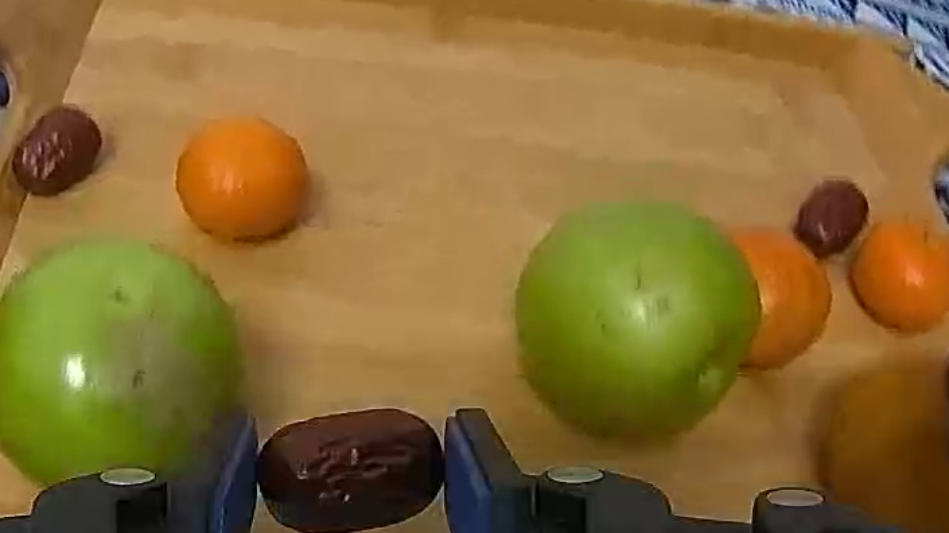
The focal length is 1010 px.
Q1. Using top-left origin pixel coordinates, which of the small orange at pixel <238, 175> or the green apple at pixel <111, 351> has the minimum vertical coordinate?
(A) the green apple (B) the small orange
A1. B

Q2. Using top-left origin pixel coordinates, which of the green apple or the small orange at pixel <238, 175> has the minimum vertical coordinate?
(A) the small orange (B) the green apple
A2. A

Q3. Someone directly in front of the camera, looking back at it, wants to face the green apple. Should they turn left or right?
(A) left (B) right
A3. B

